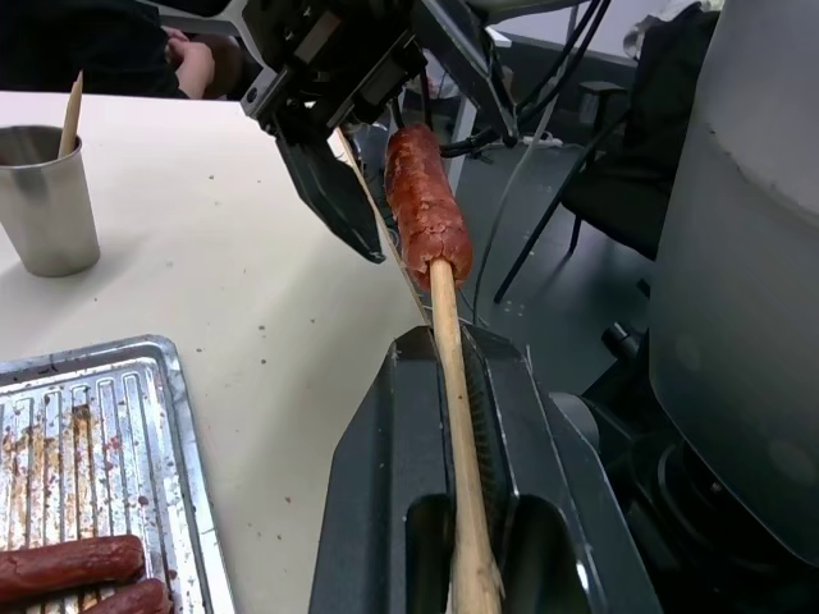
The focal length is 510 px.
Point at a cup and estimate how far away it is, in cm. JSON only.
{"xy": [46, 218], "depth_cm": 34.1}
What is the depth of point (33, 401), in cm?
27.8
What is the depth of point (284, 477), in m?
0.269
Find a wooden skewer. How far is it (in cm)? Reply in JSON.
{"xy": [72, 111], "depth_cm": 34.6}
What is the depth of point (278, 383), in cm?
31.5
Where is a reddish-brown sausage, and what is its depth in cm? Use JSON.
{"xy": [146, 595], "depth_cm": 19.6}
